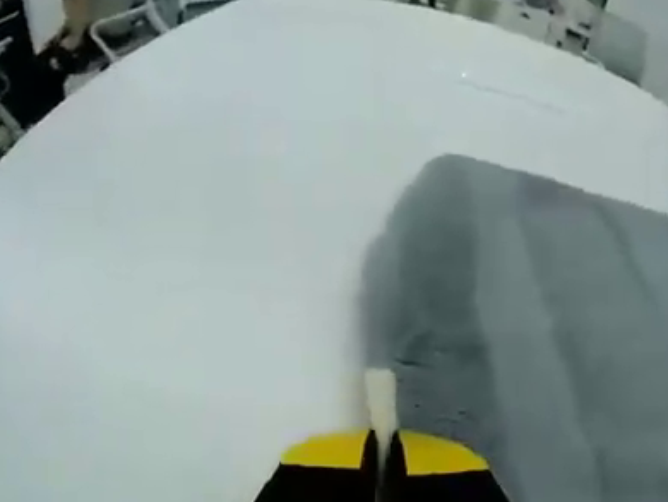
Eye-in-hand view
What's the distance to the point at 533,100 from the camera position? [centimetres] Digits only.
37.5
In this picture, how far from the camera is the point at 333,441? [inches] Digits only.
3.9
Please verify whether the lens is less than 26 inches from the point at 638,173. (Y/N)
Y
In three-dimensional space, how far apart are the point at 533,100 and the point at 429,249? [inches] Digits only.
13.2
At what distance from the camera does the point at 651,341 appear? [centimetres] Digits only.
14.2
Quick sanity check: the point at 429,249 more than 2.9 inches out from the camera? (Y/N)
Y
